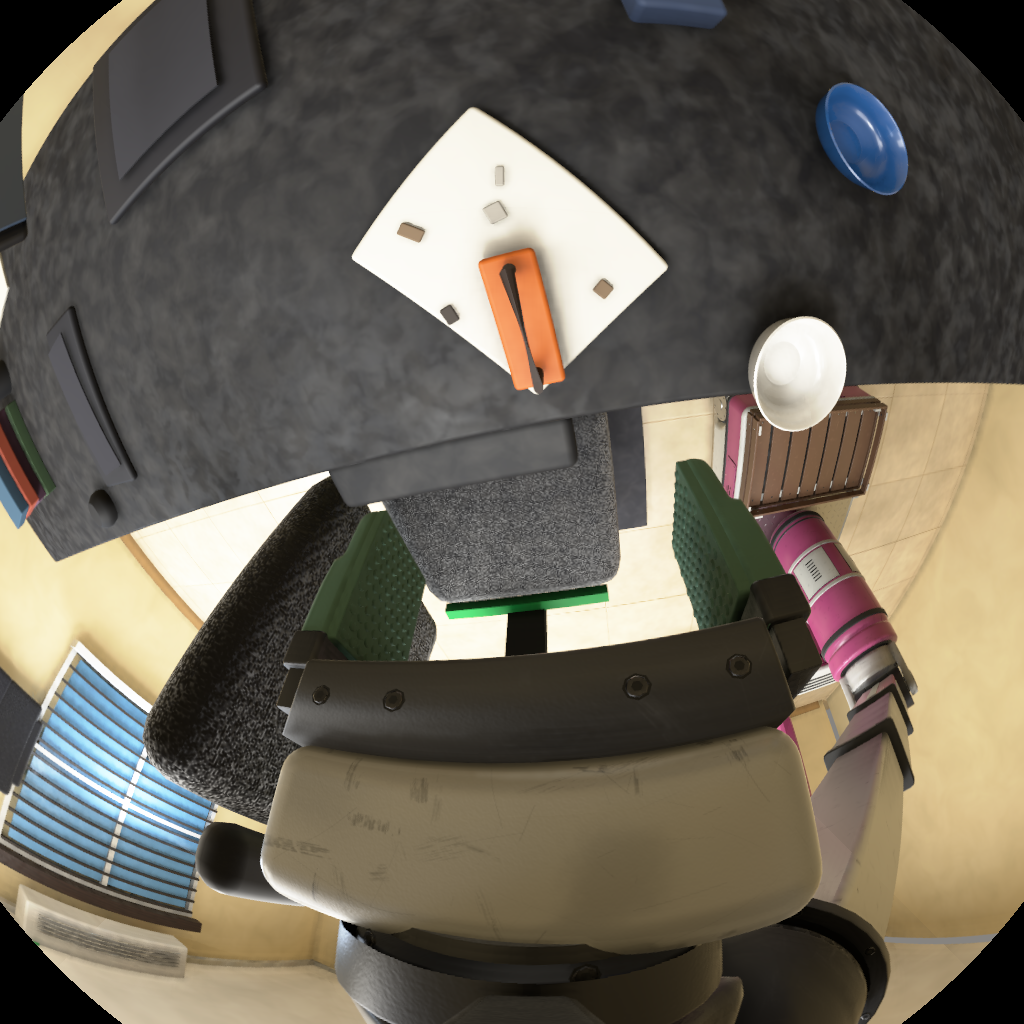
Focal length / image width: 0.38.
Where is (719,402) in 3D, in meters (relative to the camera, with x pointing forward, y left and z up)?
(1.048, -0.641, 0.338)

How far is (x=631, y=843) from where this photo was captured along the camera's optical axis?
0.120 ft

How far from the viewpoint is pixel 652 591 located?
1666 mm

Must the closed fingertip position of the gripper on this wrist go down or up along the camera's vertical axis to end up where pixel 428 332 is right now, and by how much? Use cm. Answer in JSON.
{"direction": "up", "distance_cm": 18.6}

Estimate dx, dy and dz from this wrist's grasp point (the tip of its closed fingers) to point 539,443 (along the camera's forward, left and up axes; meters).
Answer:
(0.324, -0.025, 0.087)

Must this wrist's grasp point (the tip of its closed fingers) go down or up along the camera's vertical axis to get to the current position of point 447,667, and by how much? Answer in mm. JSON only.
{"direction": "down", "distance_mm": 23}

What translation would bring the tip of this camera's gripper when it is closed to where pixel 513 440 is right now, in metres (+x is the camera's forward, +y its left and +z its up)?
(0.323, 0.006, 0.091)

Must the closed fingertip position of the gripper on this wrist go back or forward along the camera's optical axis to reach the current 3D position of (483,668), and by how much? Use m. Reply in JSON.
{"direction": "back", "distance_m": 0.065}

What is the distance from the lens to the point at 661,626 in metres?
1.832

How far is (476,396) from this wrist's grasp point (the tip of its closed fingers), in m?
0.298

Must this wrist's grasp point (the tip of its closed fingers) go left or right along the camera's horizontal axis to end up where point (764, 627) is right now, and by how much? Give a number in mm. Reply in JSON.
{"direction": "right", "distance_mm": 37}

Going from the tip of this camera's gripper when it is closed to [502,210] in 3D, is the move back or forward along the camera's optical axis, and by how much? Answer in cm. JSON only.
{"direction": "forward", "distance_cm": 13.4}

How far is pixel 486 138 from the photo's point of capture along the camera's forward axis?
22.4 centimetres

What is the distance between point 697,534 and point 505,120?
379mm

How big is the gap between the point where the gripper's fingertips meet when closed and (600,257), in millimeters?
293

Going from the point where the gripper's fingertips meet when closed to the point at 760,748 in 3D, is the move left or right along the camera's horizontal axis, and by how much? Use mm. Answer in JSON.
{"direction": "right", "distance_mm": 28}

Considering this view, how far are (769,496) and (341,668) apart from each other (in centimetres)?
124.8

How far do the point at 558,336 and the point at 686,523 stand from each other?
0.947 feet

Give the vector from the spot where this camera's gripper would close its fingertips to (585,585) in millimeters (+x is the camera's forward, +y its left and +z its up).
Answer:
(827, -178, -180)

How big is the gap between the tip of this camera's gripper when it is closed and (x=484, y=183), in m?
0.318
